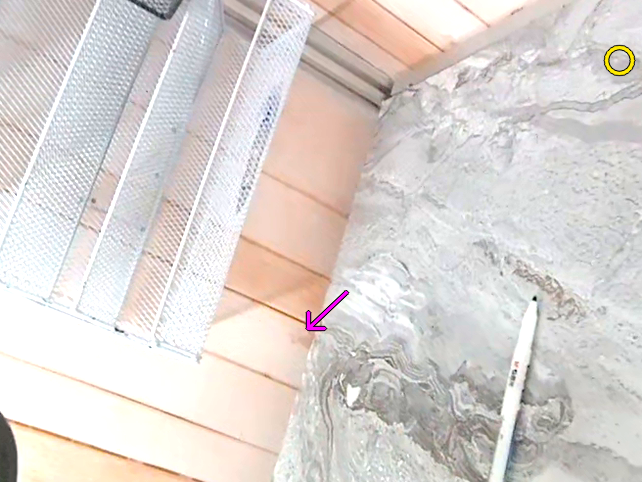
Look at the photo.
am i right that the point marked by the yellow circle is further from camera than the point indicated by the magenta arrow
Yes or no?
no

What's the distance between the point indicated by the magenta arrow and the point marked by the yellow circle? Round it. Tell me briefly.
The distance is about 41 cm.

